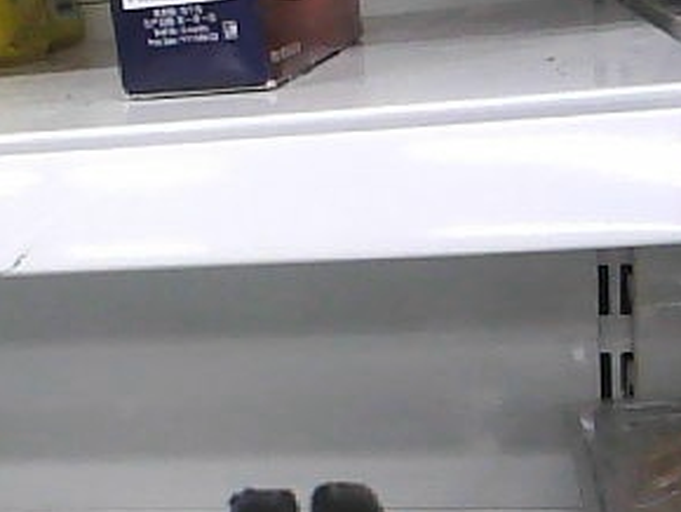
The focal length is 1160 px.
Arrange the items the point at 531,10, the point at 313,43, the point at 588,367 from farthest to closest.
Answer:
the point at 588,367 → the point at 531,10 → the point at 313,43

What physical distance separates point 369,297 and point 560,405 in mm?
119

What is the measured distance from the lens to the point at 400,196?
0.251m

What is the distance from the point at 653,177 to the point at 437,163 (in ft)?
0.146

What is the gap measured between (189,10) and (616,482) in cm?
33.2

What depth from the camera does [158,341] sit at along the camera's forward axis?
0.658 metres

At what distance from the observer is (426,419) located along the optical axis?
0.644m

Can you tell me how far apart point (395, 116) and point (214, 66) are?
0.223ft

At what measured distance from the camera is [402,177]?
0.250m

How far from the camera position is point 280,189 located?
0.255 m

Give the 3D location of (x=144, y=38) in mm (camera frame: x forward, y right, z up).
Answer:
(306, -52, 58)

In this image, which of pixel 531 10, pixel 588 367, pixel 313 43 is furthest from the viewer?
pixel 588 367

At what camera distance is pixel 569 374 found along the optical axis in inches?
24.64

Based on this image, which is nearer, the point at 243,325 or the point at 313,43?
the point at 313,43

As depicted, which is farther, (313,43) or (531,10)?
(531,10)

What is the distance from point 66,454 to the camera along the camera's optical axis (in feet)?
2.250

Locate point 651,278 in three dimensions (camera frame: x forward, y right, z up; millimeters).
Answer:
(607, 161, -12)

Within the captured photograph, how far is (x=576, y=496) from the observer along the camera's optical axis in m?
0.643

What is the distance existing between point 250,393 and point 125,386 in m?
0.075

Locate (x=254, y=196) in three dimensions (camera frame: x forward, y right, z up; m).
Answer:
(0.255, -0.019, 0.013)

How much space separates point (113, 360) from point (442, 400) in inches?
7.52

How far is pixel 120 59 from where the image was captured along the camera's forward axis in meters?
0.311
